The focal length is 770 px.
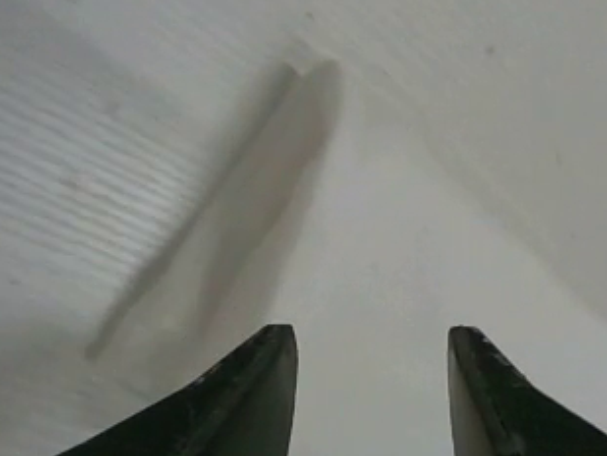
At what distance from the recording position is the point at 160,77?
0.625ft

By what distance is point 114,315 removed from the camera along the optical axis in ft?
0.602

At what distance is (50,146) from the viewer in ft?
0.575

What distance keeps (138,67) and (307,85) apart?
4.9 cm

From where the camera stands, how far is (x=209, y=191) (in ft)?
0.651

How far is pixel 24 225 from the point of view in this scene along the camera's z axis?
17.2 centimetres

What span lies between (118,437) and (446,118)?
7.17 inches

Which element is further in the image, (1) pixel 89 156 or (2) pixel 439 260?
(2) pixel 439 260

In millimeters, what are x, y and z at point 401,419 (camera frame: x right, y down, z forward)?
(31, 60, 238)

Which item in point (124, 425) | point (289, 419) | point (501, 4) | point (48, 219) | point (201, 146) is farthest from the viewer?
point (501, 4)

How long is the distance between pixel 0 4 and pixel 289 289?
97 mm

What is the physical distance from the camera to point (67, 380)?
177 mm

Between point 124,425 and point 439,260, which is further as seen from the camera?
point 439,260

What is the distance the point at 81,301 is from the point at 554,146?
186 mm

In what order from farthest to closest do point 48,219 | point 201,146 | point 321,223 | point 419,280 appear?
point 419,280
point 321,223
point 201,146
point 48,219

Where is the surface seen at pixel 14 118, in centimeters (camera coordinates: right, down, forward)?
(-6.1, -2.3, 17.1)

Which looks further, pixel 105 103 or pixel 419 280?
pixel 419 280

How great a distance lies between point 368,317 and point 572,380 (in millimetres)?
112

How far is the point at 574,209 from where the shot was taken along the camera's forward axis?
292 mm

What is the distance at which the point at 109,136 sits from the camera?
0.601 feet

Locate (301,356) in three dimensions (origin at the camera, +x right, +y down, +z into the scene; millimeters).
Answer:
(0, 36, 215)

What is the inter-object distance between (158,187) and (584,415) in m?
0.203

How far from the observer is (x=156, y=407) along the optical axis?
0.102 metres
